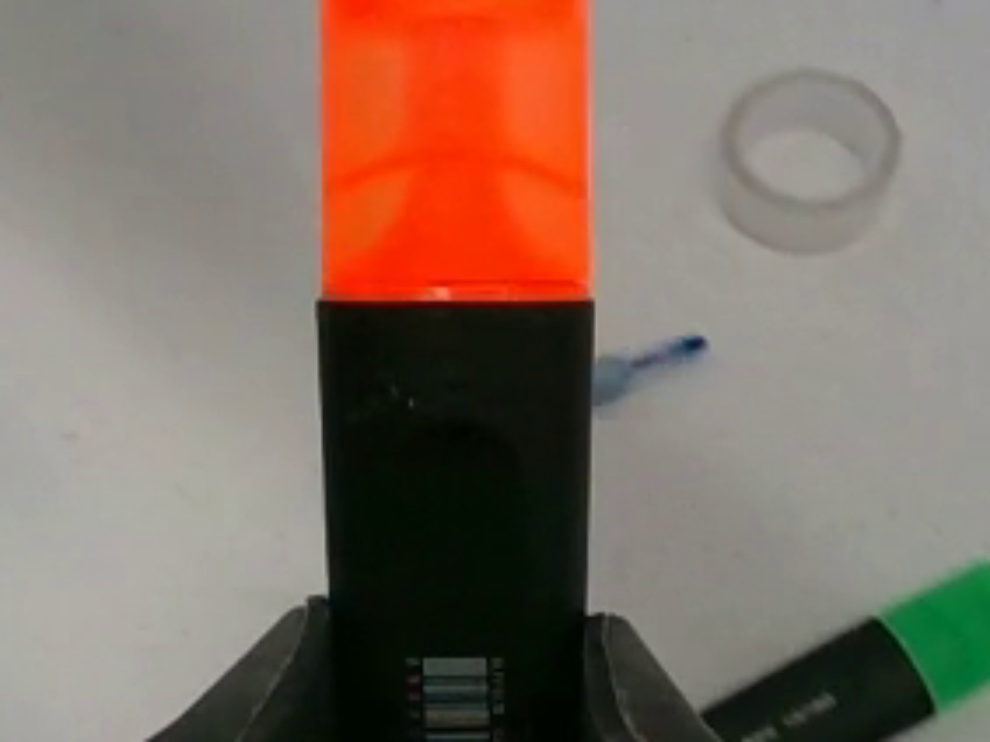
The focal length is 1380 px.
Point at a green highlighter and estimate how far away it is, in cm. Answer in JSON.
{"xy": [925, 652], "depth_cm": 31.5}
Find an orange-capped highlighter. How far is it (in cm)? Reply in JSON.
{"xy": [460, 316], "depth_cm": 12.9}
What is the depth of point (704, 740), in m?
0.106
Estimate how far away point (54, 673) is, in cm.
34.1
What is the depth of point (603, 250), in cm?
38.9
